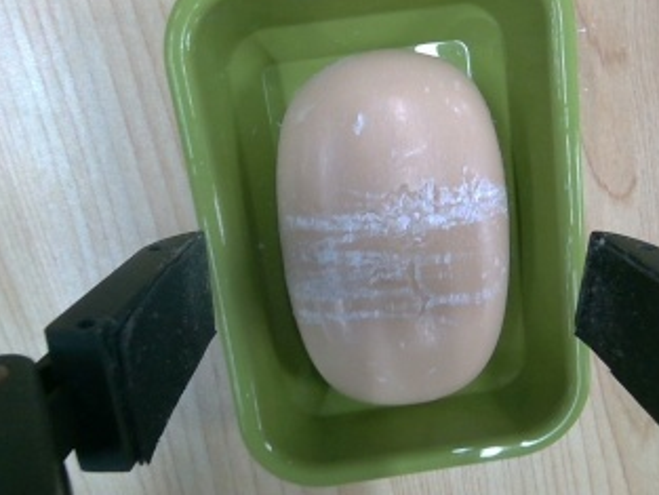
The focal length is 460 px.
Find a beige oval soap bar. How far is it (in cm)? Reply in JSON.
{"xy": [394, 194], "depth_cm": 10.0}
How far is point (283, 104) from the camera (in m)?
0.122
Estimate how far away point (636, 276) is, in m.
0.077
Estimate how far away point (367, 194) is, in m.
0.100
